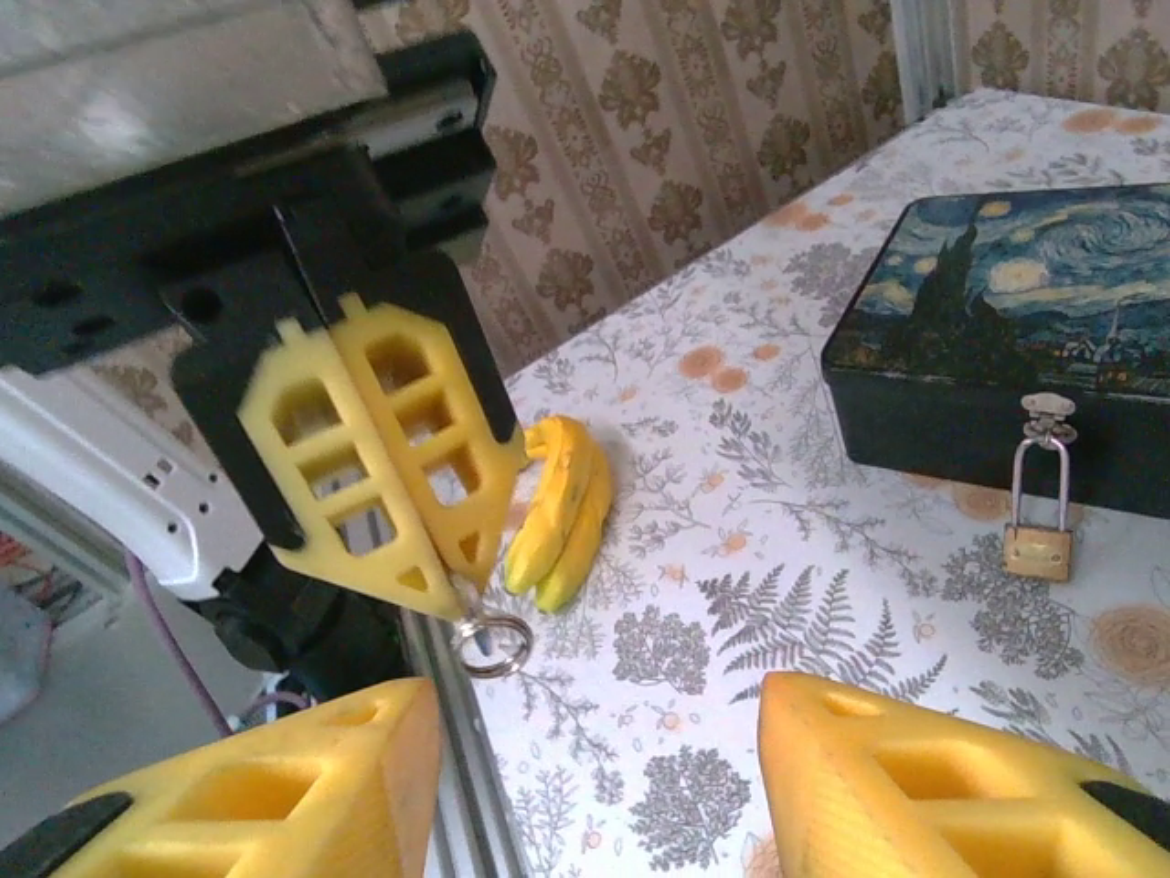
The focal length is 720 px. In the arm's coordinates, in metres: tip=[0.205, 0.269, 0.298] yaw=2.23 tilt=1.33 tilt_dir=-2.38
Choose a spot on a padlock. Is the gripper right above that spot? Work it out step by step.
Padlock: at (1037, 553)
Where the gripper would land: below the image
Error right in the image ≈ 0.139 m
Error up in the image ≈ 0.186 m
Image right, in the arm's axes = (cos(yaw), sin(yaw)) = (cos(2.23), sin(2.23)) = (-0.612, 0.790)
Image up, in the arm's axes = (-sin(yaw), cos(yaw)) = (-0.790, -0.612)
Move = error right × image right + error up × image up = 0.139 × (-0.612, 0.790) + 0.186 × (-0.790, -0.612) = (-0.232, -0.004) m
Goal = tip + move = (0.205, 0.269) + (-0.232, -0.004) = (-0.027, 0.265) m
Distance to move = √((-0.232)² + (-0.004)²) = 0.232 m
Lined up (within 0.02 m)? 0.232 ≥ 0.02, so no
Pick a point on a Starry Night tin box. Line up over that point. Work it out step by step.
Starry Night tin box: at (1000, 297)
Where the gripper would land: below the image
Error right in the image ≈ 0.174 m
Error up in the image ≈ 0.303 m
Image right, in the arm's axes = (cos(yaw), sin(yaw)) = (cos(2.23), sin(2.23)) = (-0.612, 0.790)
Image up, in the arm's axes = (-sin(yaw), cos(yaw)) = (-0.790, -0.612)
Move = error right × image right + error up × image up = 0.174 × (-0.612, 0.790) + 0.303 × (-0.790, -0.612) = (-0.346, -0.048) m
Goal = tip + move = (0.205, 0.269) + (-0.346, -0.048) = (-0.141, 0.221) m
Distance to move = √((-0.346)² + (-0.048)²) = 0.349 m
Lined up already (within 0.02 m)? 0.349 ≥ 0.02, so no
